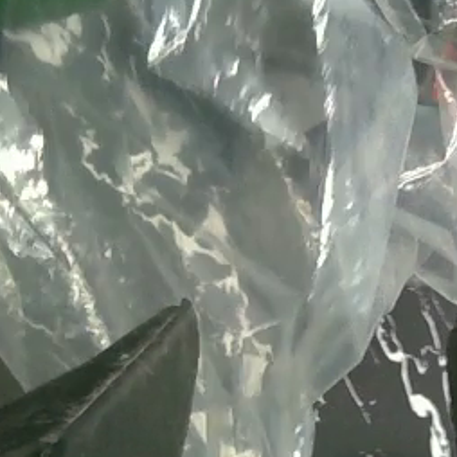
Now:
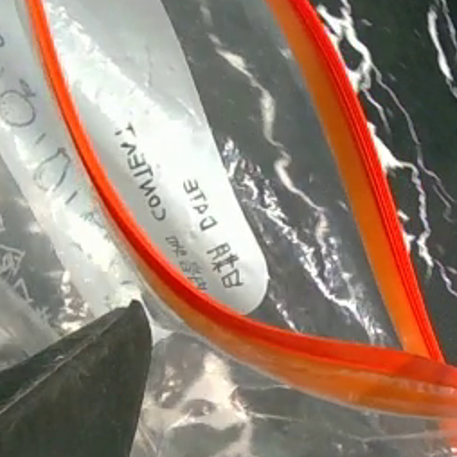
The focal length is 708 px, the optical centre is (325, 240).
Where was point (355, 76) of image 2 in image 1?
hidden
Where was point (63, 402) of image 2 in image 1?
on the gripper
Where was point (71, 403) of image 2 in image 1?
on the gripper
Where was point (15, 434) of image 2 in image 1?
on the gripper
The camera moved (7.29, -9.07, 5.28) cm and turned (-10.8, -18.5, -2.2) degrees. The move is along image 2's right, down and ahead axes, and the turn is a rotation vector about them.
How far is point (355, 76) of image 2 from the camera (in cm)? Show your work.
In image 1: hidden, so can't triangulate
Depth by eye: about 23.4 cm
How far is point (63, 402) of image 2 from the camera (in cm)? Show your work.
In image 1: it moves with the camera, so can't triangulate
Depth by eye: about 10.4 cm
